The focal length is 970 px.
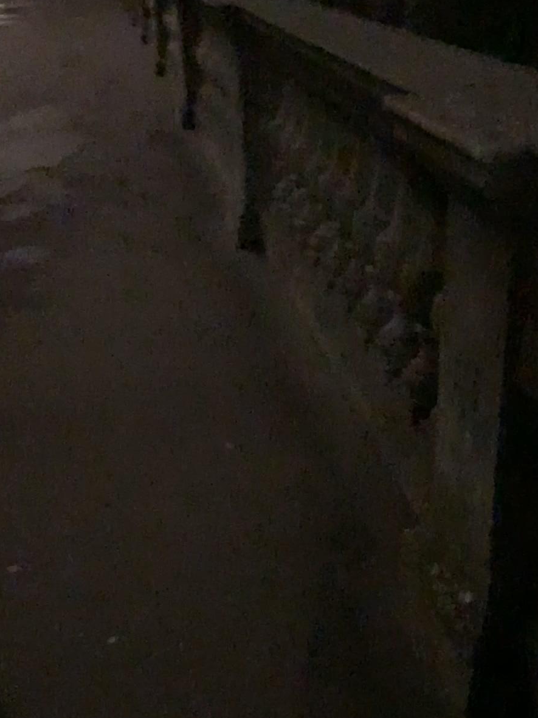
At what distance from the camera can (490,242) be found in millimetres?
1600

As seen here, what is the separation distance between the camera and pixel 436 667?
1917mm

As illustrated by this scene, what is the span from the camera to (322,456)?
110 inches

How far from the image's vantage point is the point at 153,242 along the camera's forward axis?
16.4 ft

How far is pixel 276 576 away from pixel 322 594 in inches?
5.1

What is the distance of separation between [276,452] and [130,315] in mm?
1354

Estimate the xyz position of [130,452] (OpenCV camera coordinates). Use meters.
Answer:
(-0.41, 0.28, 2.89)

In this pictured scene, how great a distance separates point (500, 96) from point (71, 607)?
1431 mm

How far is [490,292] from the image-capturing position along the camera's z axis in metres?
1.63

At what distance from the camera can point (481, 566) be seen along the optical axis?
1846 mm

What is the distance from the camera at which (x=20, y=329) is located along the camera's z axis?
3.92 meters

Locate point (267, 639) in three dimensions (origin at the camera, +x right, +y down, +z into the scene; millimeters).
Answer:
(-4, 607, 2069)

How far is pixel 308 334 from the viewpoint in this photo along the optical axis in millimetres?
3621

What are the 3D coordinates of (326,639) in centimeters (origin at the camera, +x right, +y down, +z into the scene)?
(12, 60, 206)

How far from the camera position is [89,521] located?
2.54 metres

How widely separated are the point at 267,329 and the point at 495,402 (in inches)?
82.5
